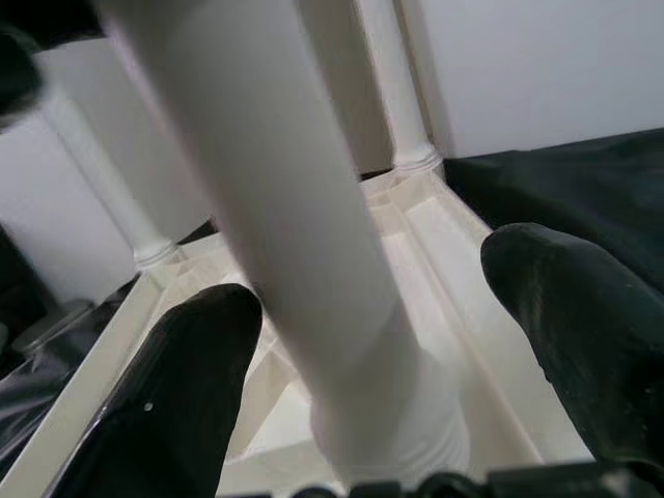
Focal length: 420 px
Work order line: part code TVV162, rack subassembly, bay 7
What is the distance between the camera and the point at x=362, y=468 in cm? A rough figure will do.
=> Approximately 10 cm.
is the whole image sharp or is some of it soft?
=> Some of it is soft, especially the nearest post and the dark parts at the edges of the frame.
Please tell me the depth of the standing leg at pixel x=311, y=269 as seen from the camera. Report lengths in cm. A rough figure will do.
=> Approximately 8 cm.
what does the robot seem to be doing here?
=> Assembling or handling a white plastic rack.
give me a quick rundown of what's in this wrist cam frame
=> A white plastic frame with raised ribs sits on a black covering, with white round posts standing up from it. Two dark gripper fingers reach in from either side, with one thick-looking post between them in the foreground. Behind it are pale, plain surfaces.
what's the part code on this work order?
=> The part code is TVV162.
